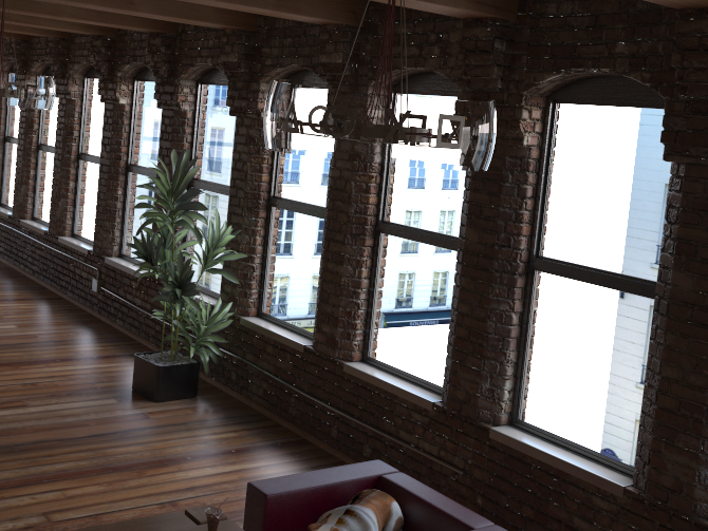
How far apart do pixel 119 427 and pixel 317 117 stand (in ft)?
15.7

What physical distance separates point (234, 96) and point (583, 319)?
3933mm

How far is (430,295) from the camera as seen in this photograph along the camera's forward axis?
6425mm

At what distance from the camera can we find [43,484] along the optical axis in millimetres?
5934

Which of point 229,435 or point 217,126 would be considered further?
point 217,126

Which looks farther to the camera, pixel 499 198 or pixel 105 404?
pixel 105 404

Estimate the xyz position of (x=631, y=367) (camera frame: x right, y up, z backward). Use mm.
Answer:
(1496, -547, -5187)

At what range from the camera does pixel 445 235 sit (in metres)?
6.32

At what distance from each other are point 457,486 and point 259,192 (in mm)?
3119

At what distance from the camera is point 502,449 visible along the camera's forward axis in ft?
18.7

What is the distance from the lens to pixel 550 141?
5.59 m

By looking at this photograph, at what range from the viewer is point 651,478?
491cm

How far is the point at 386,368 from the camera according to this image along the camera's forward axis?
6785 millimetres

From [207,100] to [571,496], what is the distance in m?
5.25

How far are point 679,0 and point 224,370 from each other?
5297 mm

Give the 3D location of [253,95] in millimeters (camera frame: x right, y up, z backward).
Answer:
(-851, 1434, -7789)

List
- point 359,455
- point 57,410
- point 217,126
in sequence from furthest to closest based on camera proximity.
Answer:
point 217,126
point 57,410
point 359,455

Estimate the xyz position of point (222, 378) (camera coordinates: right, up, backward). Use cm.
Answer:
(-116, -99, -830)

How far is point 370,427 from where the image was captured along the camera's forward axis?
6644 millimetres

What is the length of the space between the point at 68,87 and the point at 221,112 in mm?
3401

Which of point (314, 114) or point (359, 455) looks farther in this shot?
point (359, 455)

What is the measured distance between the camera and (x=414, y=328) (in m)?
6.56

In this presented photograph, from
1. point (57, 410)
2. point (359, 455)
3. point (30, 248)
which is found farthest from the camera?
point (30, 248)
